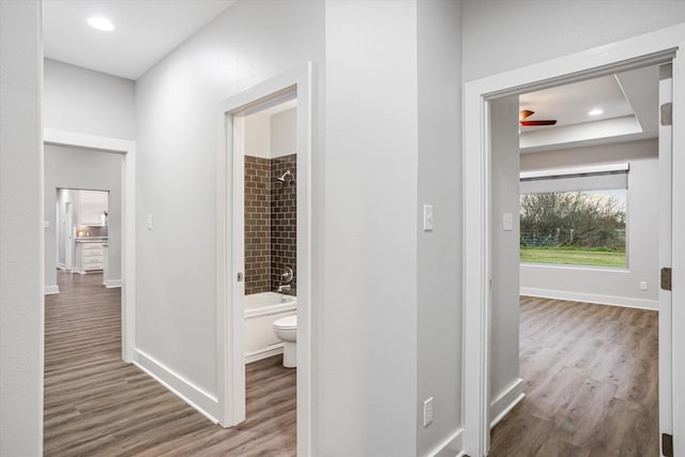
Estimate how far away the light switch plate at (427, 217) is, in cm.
189.4
